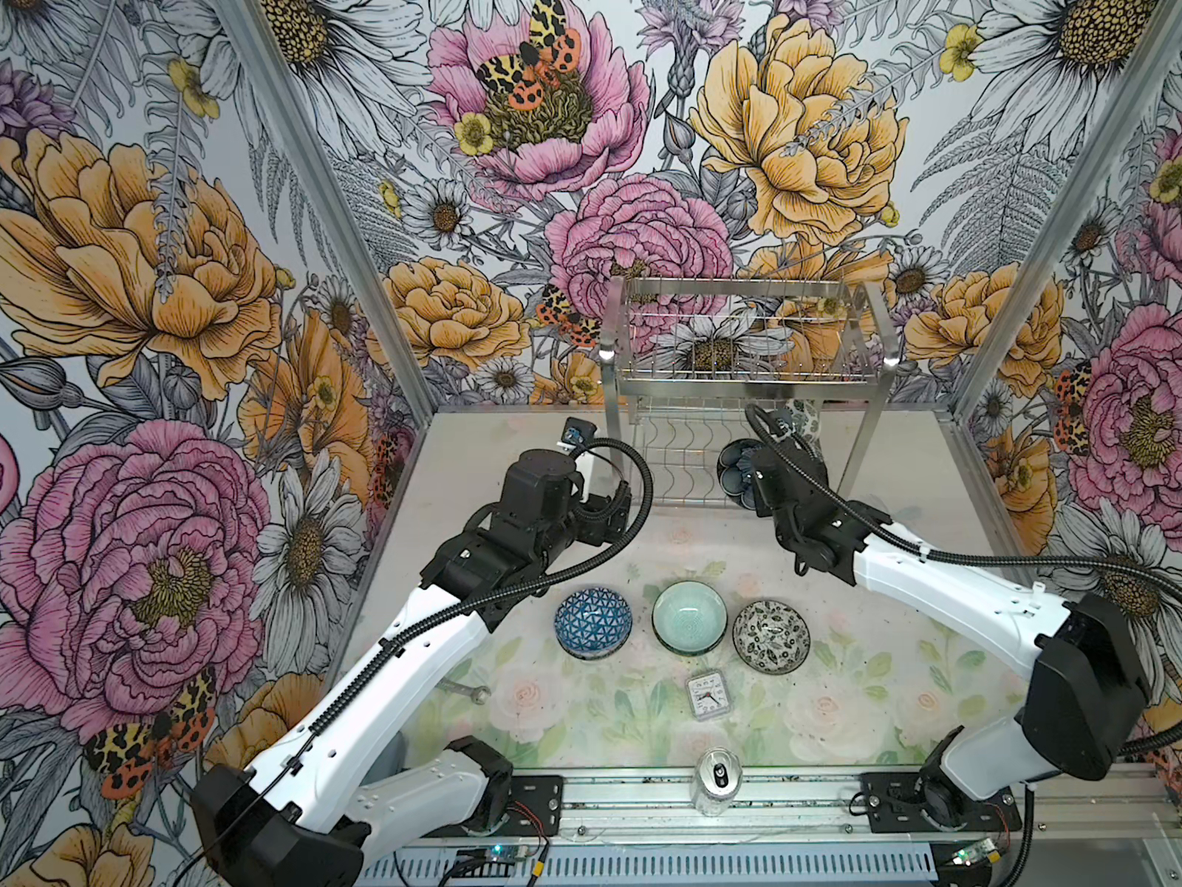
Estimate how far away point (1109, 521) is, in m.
0.871
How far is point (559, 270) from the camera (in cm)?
101.4
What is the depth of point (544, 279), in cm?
102.9
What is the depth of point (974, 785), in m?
0.623
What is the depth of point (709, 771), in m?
0.655
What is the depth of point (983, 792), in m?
0.619
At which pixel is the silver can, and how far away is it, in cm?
(719, 772), 65.5 cm
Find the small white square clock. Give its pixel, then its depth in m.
(709, 696), 0.826 m
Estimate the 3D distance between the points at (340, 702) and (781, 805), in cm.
61.0
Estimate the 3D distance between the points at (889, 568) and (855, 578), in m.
0.047
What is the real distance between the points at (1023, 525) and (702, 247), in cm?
80.7
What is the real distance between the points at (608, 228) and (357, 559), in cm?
73.0
